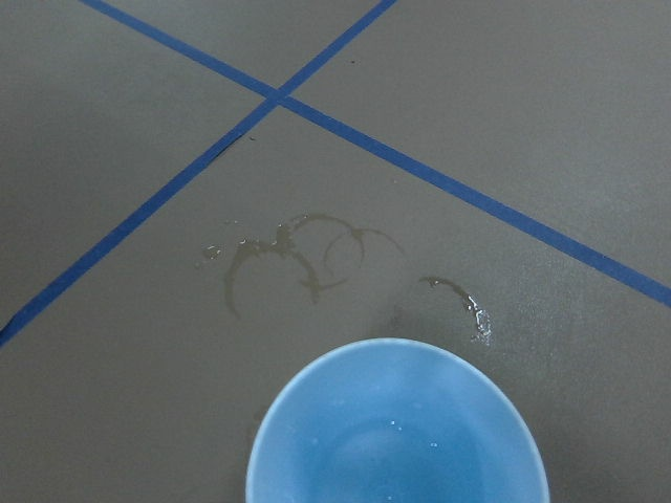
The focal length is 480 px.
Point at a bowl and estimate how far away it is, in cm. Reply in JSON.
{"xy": [388, 419], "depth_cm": 19.3}
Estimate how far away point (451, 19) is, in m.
0.356
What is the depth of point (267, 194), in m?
0.281
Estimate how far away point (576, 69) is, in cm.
32.2
